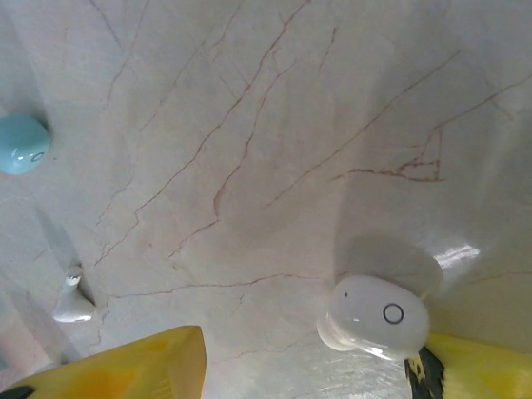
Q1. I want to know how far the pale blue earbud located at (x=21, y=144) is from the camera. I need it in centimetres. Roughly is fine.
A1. about 11 centimetres

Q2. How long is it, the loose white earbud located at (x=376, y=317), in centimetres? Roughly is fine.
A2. about 2 centimetres

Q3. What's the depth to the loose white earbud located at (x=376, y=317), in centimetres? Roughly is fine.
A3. about 8 centimetres

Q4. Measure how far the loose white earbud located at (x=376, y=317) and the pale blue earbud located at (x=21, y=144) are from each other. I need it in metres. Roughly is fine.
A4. about 0.11 metres

